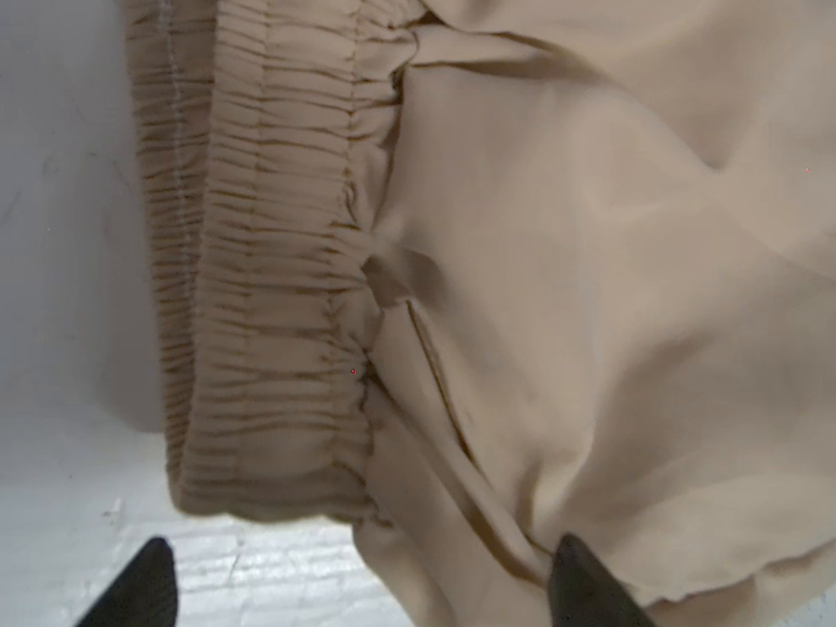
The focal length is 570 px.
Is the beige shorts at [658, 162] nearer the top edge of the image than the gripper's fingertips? Yes.
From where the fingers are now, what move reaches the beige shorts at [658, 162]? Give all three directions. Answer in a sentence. Relative to the gripper's fingertips, the beige shorts are positioned 82 mm right, 36 mm up and 83 mm forward.
